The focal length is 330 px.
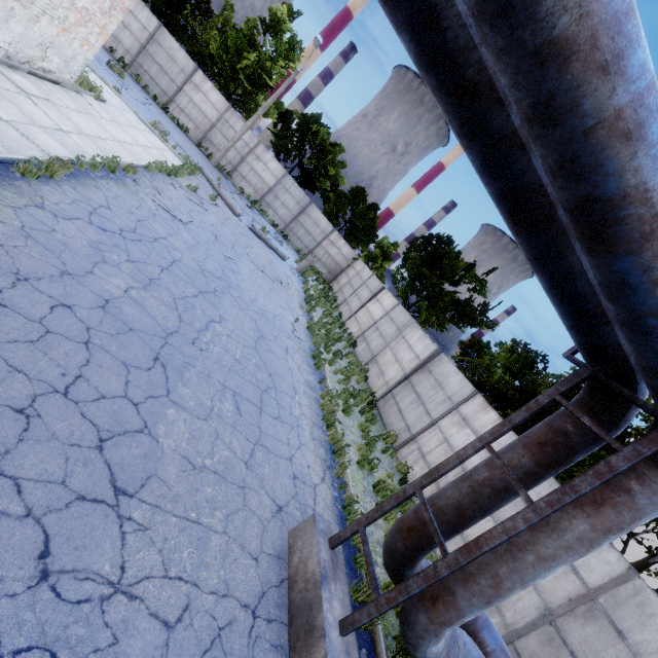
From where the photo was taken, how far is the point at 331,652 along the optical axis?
3615 mm

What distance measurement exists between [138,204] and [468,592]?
10.8 metres

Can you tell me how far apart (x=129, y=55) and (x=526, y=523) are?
3135 centimetres

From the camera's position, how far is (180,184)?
44.9 feet

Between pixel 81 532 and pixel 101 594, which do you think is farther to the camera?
pixel 81 532

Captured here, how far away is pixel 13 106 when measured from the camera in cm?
733

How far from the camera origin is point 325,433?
8680mm

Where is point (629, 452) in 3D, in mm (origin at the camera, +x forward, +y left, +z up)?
(3172, -2899, -1194)

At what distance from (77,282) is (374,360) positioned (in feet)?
44.5

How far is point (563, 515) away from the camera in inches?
141

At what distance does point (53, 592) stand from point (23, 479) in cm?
101

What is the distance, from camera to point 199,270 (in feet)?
30.7

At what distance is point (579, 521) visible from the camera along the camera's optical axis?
3.50 m

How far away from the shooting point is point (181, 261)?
8.78 metres

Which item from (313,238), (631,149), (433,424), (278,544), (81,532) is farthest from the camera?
(313,238)

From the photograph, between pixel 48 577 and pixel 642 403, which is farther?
pixel 642 403

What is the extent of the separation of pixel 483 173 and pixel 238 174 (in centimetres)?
2668

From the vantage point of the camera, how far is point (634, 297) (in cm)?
234

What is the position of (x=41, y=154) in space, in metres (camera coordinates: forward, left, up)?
(6.90, 6.03, 3.65)

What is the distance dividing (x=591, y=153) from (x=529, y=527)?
12.6 ft

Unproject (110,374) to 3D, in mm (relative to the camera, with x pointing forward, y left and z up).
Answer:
(4539, 3014, -631)

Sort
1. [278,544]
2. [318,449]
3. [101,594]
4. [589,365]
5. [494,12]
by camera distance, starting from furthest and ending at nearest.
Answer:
[318,449]
[278,544]
[589,365]
[101,594]
[494,12]

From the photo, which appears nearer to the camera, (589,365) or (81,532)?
(81,532)
